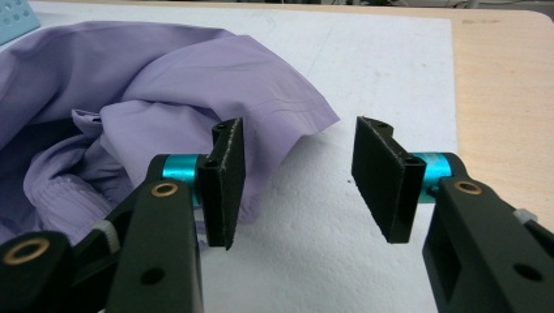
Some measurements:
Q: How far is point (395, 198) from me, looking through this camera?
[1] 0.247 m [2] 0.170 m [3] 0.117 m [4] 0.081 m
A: 4
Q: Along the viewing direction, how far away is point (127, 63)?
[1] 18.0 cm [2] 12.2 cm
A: 1
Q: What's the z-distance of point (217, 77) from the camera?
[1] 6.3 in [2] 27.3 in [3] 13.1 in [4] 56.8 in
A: 1
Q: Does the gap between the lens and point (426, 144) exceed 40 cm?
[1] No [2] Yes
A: 1
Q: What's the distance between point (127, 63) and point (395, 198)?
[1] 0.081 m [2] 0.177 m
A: 2
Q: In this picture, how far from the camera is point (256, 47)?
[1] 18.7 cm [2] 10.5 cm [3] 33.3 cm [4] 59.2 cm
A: 1
